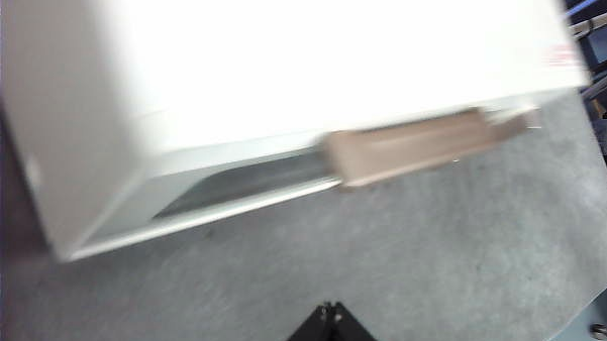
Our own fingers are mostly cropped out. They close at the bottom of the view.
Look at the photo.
approach-axis distance from fingertips to the oven at <304, 95> - 8.2 centimetres.
finger alignment to the oven at <304, 95> - Left by 1.1 centimetres; up by 5.6 centimetres.
